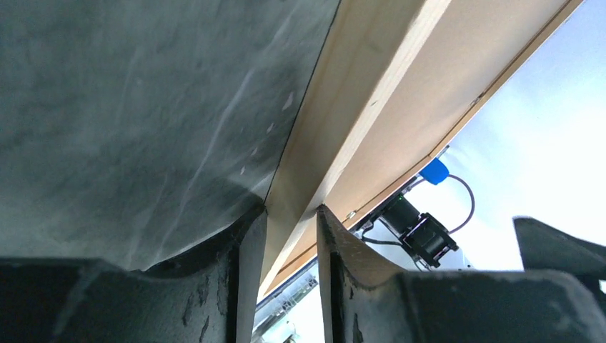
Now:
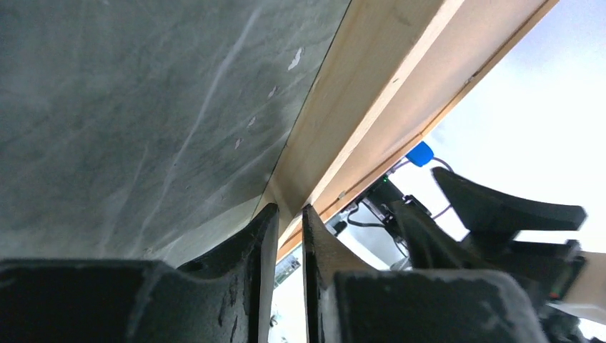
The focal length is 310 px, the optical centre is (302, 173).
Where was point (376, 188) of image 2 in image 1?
[392, 206]
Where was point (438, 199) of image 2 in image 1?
[457, 217]
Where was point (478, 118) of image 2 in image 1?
[495, 135]
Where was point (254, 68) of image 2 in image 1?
[252, 111]
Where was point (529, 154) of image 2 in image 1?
[551, 171]
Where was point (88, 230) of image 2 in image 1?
[119, 243]
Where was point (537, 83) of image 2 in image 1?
[554, 99]
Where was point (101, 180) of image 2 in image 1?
[131, 202]
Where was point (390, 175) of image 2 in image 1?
[406, 193]
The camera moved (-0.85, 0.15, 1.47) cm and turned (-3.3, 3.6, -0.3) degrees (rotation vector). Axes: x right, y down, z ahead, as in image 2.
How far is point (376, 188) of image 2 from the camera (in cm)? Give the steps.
In image 1: (392, 206)
Lens distortion: small
Without the rotation = (392, 206) rotated by (3.3, -3.6, 0.3) degrees = (371, 188)
Disparity in x = 371 − 376 = -5 px, too small to triangulate
Depth ≈ 64.8 cm
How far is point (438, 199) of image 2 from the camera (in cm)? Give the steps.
In image 1: (457, 217)
Lens distortion: small
Without the rotation = (457, 217) rotated by (3.3, -3.6, 0.3) degrees = (432, 199)
Disparity in x = 432 − 438 = -6 px, too small to triangulate
Depth ≈ 81.1 cm
